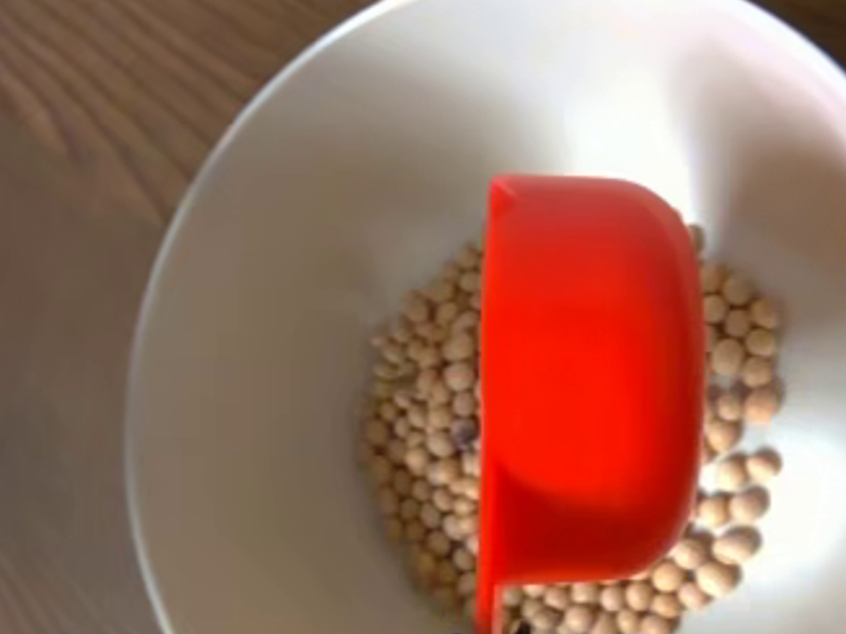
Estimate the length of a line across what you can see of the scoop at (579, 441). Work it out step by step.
Real span ≈ 2.5 cm
Opposite edges: (482, 440), (696, 444)
Apparent span = √((696 - 482)² + (444 - 440)²) = 214 px
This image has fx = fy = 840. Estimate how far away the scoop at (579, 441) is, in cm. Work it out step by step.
Depth = focal length × real span / apparent span = 840 × 2.5 / 214 = 9.8 cm
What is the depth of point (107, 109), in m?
0.354
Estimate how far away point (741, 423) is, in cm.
19.0
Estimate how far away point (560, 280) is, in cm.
9.6
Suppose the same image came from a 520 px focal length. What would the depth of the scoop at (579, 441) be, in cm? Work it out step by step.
Depth = focal length × real span / apparent span = 520 × 2.5 / 214 = 6.1 cm
